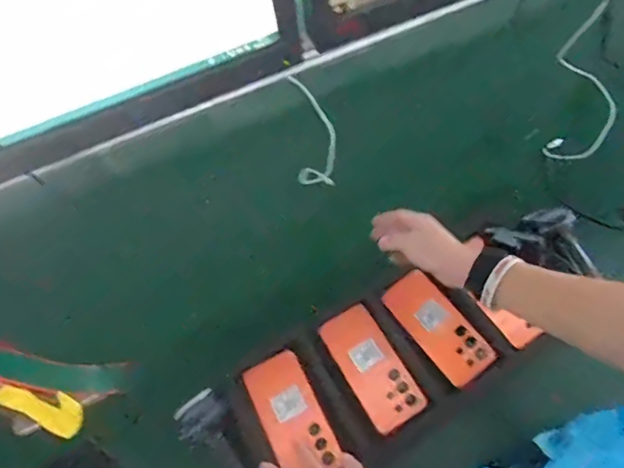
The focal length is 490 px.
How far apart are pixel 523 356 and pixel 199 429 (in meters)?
0.439

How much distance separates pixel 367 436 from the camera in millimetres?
645

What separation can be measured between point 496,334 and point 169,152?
52.7 cm

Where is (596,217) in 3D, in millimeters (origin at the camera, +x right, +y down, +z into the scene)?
(453, -26, 757)

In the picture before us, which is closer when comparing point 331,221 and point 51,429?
point 51,429

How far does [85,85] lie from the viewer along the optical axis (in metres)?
0.373

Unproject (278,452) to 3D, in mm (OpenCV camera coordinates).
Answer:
(-42, 278, 632)

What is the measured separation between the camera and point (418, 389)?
2.163 ft

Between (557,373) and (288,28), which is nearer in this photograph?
(288,28)

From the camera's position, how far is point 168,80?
384 mm

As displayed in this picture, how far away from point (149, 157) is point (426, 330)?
1.519 feet

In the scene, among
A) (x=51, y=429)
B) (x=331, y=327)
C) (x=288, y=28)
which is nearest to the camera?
(x=288, y=28)

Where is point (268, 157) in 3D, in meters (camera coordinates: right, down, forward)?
(-0.064, -0.112, 0.732)

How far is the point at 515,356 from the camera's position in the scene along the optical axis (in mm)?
663

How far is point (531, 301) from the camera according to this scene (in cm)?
49.0

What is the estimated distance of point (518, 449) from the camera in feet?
2.041

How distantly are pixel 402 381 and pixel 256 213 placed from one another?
0.321 m

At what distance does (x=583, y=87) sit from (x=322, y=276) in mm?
487

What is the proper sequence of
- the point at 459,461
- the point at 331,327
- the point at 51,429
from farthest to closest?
the point at 331,327, the point at 459,461, the point at 51,429

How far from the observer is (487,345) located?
2.216ft

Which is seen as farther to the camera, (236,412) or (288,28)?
(236,412)

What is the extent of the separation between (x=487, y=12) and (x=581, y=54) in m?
0.158

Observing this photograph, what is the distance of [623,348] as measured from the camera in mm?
440
